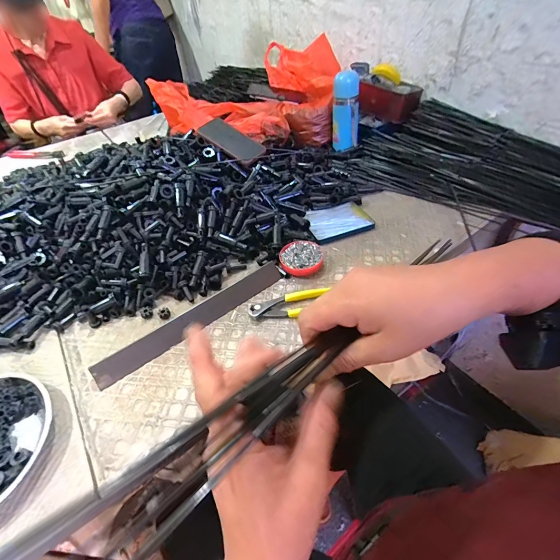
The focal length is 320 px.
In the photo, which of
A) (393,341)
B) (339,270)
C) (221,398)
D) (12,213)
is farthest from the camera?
(12,213)

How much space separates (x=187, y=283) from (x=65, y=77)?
143.5 centimetres

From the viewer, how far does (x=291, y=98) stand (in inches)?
44.40

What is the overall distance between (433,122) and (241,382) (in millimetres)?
938

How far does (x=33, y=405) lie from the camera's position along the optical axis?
0.418m

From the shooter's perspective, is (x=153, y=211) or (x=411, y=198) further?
(x=411, y=198)

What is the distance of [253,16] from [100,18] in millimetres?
860

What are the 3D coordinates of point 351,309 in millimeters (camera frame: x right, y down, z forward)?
(48, 19, 210)

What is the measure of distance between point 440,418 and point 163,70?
2.295 metres

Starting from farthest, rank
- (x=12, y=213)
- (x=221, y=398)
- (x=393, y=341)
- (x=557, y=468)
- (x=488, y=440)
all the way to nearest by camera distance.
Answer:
(x=488, y=440) → (x=12, y=213) → (x=557, y=468) → (x=393, y=341) → (x=221, y=398)

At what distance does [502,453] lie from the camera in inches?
39.49

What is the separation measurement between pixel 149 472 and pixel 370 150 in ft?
2.836

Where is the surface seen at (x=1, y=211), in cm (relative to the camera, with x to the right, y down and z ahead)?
(-62.3, -15.3, 70.5)

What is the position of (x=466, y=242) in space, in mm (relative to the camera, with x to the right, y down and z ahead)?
(351, -71, 594)

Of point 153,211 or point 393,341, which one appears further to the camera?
point 153,211

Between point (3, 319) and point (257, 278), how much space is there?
1.425 feet

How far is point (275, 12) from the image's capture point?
1331 millimetres

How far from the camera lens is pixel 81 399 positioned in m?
0.430

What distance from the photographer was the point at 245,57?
1.666 metres

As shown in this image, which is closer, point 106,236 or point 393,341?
point 393,341

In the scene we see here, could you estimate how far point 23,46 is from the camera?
1258 mm

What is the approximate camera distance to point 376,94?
962 mm

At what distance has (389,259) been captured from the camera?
1.906 feet
